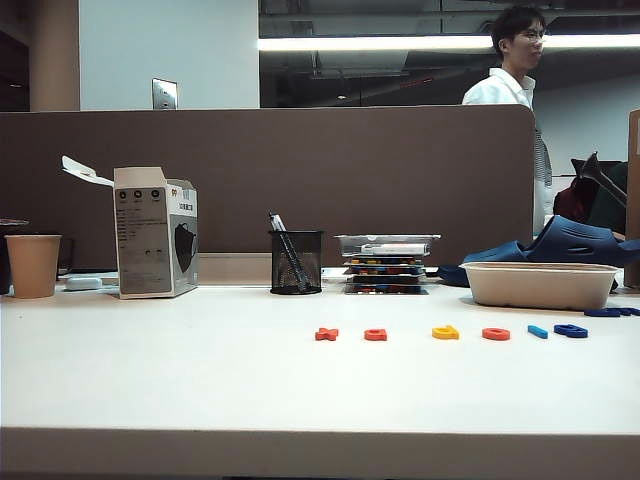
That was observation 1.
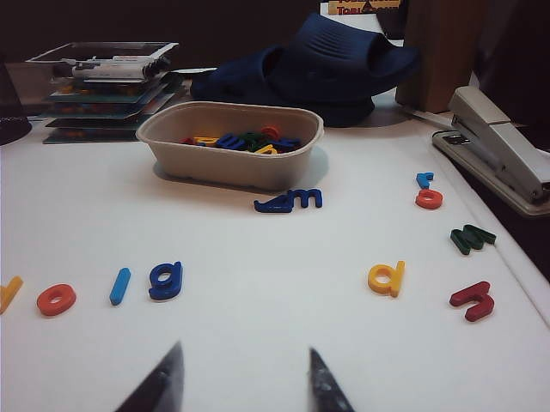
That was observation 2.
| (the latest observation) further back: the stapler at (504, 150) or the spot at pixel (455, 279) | stapler at (504, 150) |
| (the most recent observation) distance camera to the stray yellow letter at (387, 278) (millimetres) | 285 |
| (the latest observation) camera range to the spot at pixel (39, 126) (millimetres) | 549 |
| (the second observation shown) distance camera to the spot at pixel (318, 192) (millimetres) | 373 |
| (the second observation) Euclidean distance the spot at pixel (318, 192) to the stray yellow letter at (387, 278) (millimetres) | 117 |
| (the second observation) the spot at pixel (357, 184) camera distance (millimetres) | 392 |
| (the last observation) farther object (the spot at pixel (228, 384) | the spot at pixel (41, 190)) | spot at pixel (41, 190) |
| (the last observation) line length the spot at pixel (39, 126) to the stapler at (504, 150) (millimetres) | 576 |
